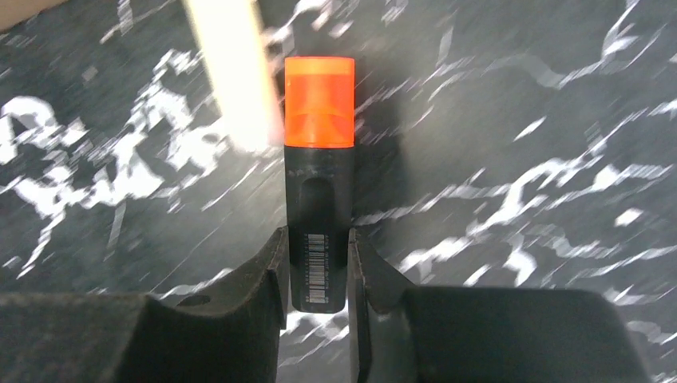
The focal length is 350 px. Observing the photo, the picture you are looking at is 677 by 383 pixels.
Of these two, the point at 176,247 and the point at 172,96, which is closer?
the point at 172,96

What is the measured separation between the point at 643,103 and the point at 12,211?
0.284 metres

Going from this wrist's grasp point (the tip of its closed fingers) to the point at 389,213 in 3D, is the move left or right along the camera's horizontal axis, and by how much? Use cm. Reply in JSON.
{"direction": "right", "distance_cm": 3.0}

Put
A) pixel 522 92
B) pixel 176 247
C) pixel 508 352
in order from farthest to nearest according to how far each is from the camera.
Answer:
1. pixel 176 247
2. pixel 522 92
3. pixel 508 352

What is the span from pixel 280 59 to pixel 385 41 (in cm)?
4.2

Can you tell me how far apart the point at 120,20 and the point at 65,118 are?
0.051 m

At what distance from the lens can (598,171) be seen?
14.3 centimetres

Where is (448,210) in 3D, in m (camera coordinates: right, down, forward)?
(0.048, 0.007, 0.152)

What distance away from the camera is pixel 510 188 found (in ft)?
0.483

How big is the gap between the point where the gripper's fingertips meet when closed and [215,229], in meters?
0.052

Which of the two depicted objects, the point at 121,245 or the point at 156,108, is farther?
the point at 121,245

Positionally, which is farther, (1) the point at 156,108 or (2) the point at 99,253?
(2) the point at 99,253

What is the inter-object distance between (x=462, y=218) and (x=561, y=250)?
0.156 feet

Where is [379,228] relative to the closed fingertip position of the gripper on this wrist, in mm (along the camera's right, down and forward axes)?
(26, -2, 7)

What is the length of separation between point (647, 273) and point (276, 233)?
0.541 ft

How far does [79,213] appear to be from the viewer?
0.542ft

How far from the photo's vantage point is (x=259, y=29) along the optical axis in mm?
137

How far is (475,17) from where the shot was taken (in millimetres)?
130

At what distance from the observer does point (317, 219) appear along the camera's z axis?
0.132m

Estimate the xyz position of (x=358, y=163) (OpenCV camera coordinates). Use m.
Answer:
(0.008, -0.014, 0.149)

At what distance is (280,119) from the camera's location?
14.6 cm

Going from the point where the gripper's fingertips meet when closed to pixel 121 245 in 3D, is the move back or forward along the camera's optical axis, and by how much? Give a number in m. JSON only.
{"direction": "forward", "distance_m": 0.019}

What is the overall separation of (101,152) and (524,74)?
18.4 cm

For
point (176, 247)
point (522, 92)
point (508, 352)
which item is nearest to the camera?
point (508, 352)

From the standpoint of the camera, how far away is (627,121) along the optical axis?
5.38 inches

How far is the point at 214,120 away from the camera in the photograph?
148mm

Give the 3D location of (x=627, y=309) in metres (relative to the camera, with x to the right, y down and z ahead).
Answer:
(0.134, 0.053, 0.159)
